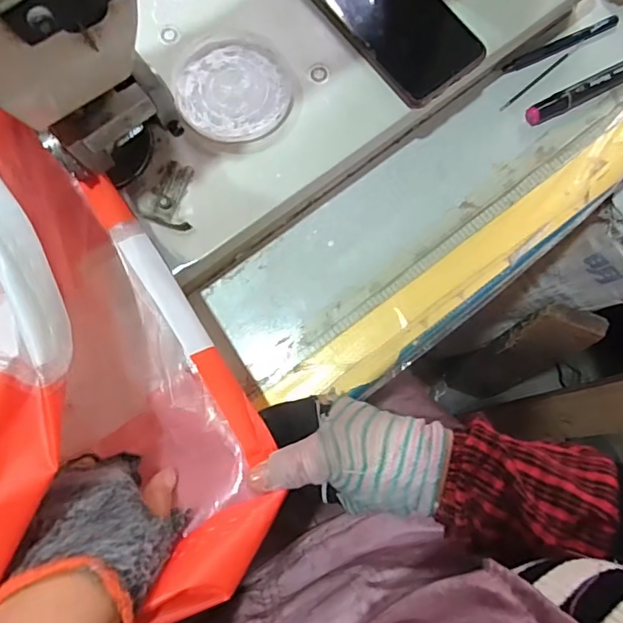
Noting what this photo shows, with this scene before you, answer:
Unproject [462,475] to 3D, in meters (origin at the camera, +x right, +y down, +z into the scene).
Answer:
(0.092, 0.100, 0.303)

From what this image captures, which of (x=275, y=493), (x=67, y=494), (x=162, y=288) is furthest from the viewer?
(x=162, y=288)

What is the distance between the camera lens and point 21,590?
9.92 inches

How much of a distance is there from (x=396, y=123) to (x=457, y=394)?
82.4 centimetres

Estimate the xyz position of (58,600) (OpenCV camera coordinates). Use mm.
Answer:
(-117, 134, 246)

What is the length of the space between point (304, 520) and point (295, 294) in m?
0.252

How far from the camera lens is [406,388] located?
22.46 inches

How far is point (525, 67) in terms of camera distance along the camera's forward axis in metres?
0.451

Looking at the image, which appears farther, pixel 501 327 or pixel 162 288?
pixel 501 327

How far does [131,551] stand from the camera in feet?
0.907

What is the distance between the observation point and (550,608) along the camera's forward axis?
21.3cm

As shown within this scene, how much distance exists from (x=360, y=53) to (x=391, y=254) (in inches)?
6.42

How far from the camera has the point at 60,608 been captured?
9.58 inches

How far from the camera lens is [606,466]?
303 mm

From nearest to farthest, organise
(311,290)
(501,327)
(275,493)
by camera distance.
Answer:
(275,493)
(311,290)
(501,327)

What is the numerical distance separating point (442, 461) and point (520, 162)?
279 millimetres

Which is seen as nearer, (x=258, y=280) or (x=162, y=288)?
(x=162, y=288)

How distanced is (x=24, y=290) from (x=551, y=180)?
404 mm

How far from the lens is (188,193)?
15.17 inches

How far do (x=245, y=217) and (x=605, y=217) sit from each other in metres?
0.374

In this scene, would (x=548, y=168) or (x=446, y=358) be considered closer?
(x=548, y=168)

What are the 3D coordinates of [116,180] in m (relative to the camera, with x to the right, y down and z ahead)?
(-0.146, -0.099, 0.389)

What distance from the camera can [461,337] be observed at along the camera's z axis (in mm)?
904
